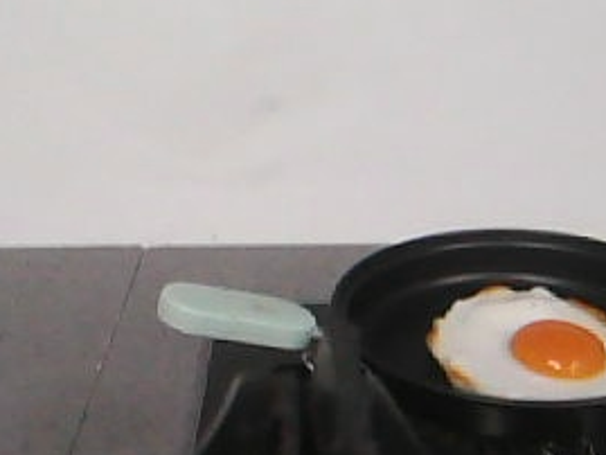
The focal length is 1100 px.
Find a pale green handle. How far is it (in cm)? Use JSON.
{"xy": [224, 314], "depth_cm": 43.0}
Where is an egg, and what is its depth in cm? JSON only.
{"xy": [505, 343], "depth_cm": 48.0}
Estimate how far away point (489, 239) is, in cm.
56.6
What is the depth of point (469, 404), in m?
0.420
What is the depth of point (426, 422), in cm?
46.0
